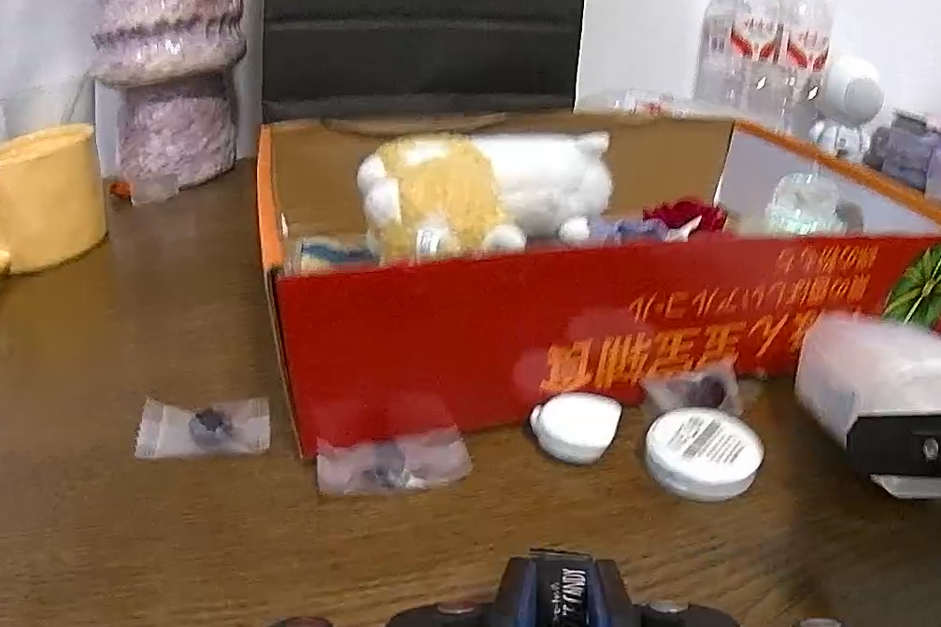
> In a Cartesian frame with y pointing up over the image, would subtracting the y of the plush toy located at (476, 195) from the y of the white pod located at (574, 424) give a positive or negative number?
negative
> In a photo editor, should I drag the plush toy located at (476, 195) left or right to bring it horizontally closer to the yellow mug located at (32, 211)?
left
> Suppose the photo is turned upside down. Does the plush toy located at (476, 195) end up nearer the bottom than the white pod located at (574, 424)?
yes
